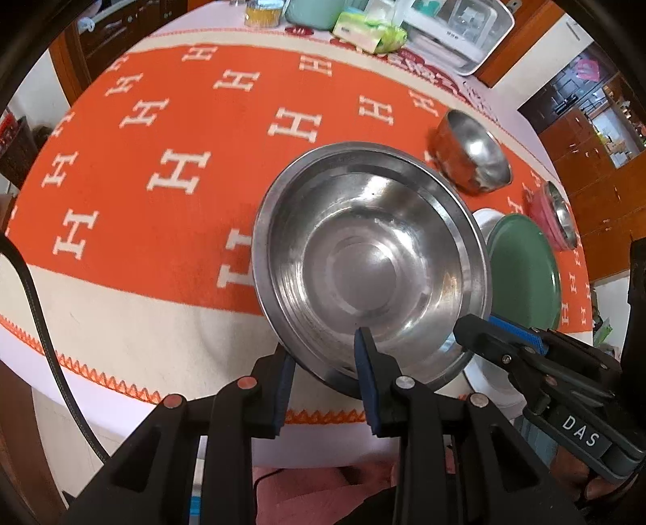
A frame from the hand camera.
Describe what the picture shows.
Black gripper jaws reach toward a large shiny metal bowl on a table with an orange and cream cloth, with smaller bowls, a green plate and other household items nearby.
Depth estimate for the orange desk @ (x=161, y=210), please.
16.1 cm
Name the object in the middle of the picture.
A large metal bowl
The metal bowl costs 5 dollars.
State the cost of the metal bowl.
The metal bowl costs 5 dollars.
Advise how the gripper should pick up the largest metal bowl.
Pinch its rim firmly between the jaws and lift it slowly while keeping it level.
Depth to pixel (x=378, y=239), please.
17.8 cm
